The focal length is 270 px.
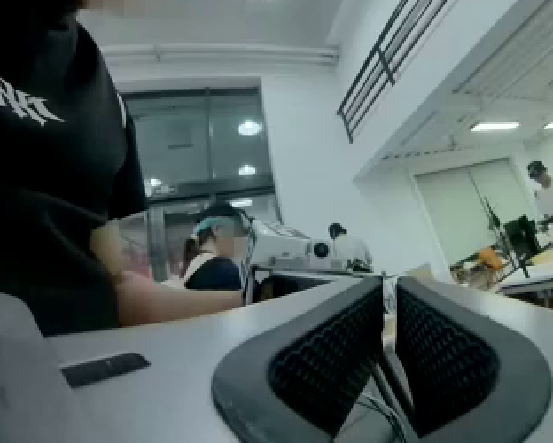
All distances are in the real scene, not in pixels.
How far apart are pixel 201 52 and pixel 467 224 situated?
5.55 m

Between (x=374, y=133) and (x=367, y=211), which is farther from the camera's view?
(x=367, y=211)

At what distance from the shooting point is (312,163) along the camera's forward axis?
4.12 m

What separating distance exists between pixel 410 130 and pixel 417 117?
0.35 meters

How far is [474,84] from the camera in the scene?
219.1cm

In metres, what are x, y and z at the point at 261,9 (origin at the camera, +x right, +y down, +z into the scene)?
(-0.513, -3.263, 3.610)

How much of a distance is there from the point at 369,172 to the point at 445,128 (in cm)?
145.6

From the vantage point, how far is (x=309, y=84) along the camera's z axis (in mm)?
4367

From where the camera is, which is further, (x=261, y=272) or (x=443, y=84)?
(x=443, y=84)

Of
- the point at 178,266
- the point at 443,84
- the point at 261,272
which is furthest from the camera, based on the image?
the point at 178,266

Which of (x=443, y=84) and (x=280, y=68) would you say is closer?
(x=443, y=84)

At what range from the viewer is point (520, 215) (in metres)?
4.32

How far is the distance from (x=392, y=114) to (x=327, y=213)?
1.80m

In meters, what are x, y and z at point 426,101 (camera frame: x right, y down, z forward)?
(1.395, -1.140, 2.120)

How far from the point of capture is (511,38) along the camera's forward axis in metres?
1.43

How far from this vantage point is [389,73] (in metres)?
2.69

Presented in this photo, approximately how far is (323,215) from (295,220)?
1.369 ft

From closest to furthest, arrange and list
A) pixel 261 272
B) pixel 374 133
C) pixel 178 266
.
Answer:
1. pixel 261 272
2. pixel 374 133
3. pixel 178 266

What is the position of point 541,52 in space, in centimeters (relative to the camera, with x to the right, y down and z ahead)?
(283.4, -181.6, 155.6)

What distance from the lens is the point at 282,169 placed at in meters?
4.08

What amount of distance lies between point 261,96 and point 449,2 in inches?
130.15

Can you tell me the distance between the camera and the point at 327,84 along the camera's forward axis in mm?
4397

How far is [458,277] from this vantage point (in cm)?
382.4
